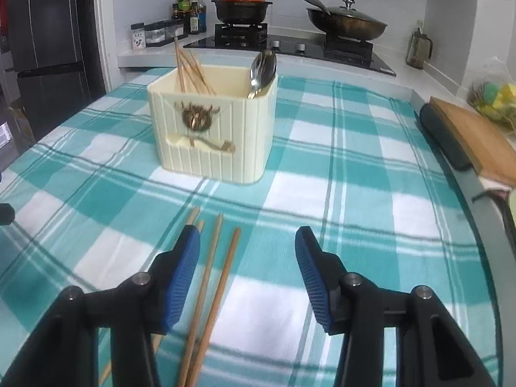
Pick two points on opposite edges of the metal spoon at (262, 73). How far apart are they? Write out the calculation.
Physical size ≈ 3.7 cm
Edge pixels: (249, 73), (275, 74)
Size in pixels = √((275 - 249)² + (74 - 73)²) = 26 px
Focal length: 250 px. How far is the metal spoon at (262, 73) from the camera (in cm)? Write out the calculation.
Depth = focal length × physical size / size in pixels = 250 × 3.7 / 26 = 35.6 cm
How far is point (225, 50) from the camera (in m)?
0.748
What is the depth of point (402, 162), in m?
0.375
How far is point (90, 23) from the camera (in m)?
0.648
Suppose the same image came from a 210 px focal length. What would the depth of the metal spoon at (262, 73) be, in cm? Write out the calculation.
Depth = focal length × physical size / size in pixels = 210 × 3.7 / 26 = 29.9 cm
